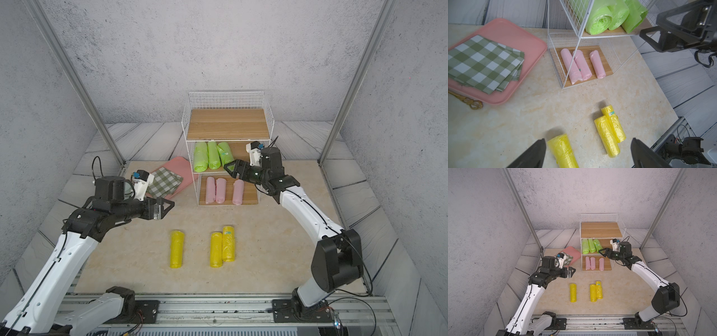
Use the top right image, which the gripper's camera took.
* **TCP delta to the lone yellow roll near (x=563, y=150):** 65 millimetres left; 183 millimetres down; 106 millimetres forward.
